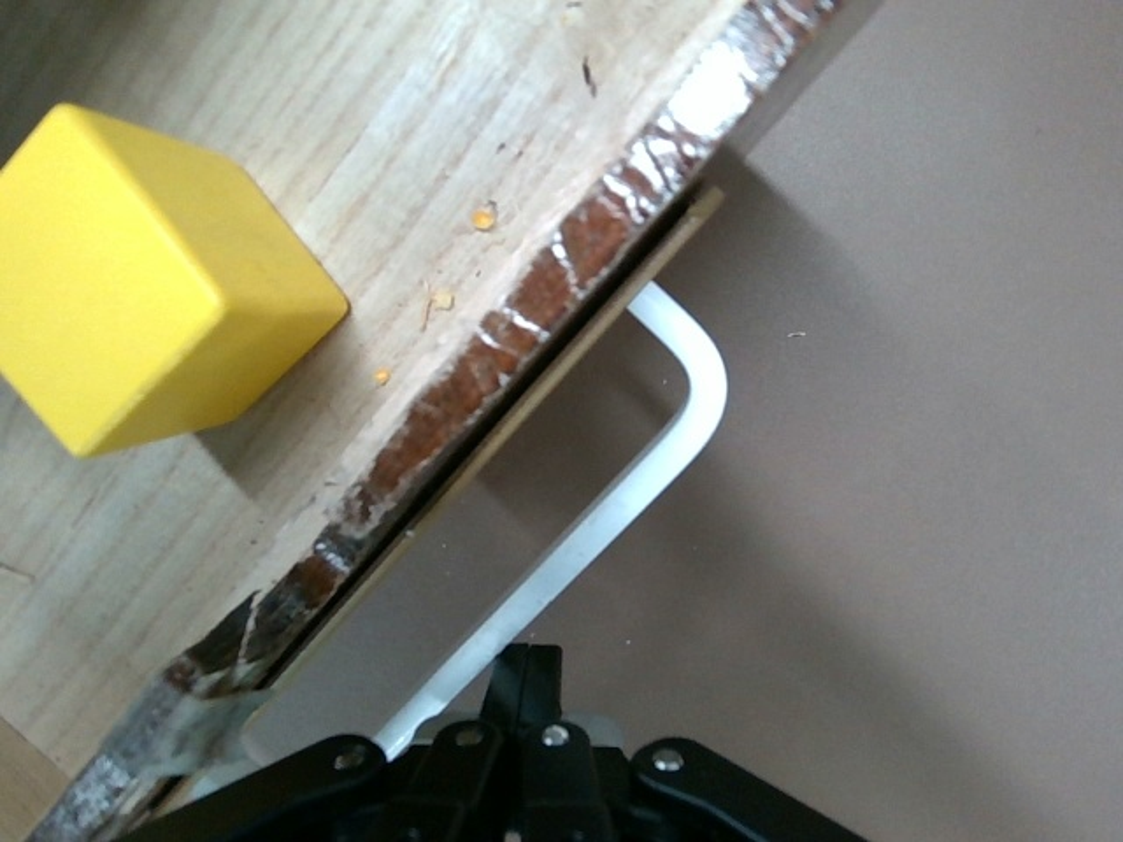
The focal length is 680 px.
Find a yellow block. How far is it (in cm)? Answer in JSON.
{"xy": [162, 297], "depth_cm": 13.2}
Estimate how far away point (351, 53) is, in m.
0.170
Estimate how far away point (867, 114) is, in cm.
25.2
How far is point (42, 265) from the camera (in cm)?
13.6
